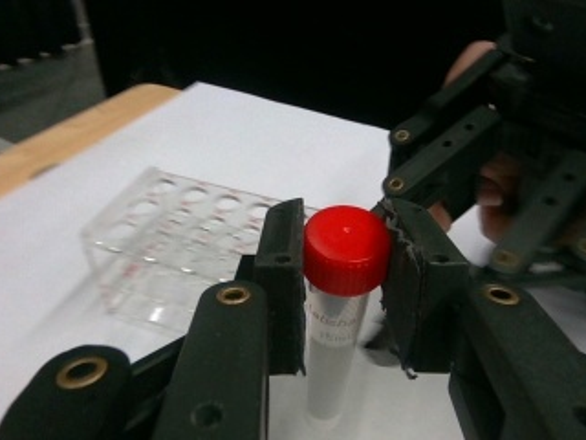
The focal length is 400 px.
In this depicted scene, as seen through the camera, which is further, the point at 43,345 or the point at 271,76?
the point at 271,76

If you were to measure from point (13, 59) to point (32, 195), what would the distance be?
220.2 centimetres

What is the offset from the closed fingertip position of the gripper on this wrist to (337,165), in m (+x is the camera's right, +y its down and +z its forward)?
(0.037, -0.067, 0.326)

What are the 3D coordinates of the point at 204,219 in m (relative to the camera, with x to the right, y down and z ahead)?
(-0.056, -0.001, 0.255)

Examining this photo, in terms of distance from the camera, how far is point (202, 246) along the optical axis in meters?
0.24

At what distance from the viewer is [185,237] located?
0.24 meters

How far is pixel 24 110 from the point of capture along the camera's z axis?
5.780ft

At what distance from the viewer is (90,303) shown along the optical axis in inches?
11.17

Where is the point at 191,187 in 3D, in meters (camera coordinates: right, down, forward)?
(-0.070, -0.022, 0.277)

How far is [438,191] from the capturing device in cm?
15.3

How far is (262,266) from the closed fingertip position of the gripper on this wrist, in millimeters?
45

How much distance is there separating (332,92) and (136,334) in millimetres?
861

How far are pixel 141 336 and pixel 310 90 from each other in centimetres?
89.8

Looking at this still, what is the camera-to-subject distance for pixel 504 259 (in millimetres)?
120

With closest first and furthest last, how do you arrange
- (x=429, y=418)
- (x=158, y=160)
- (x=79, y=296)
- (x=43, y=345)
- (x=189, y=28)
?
(x=429, y=418)
(x=43, y=345)
(x=79, y=296)
(x=158, y=160)
(x=189, y=28)

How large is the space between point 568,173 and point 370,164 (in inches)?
12.68

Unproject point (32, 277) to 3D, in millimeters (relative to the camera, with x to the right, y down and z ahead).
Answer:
(-192, 42, 297)

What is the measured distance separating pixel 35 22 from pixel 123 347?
2.44 meters

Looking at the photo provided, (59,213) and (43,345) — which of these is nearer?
(43,345)

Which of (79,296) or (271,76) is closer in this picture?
(79,296)

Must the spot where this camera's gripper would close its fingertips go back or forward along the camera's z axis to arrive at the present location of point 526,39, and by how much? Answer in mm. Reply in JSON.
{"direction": "forward", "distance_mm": 27}

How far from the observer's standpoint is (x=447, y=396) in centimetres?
24.4

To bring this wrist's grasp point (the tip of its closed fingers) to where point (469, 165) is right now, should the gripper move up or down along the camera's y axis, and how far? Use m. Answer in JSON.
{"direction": "up", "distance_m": 0.029}

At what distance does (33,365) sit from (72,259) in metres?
0.09

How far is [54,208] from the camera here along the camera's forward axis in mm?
358

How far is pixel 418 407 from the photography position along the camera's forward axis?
9.42 inches

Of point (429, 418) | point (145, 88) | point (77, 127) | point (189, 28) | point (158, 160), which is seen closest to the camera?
point (429, 418)
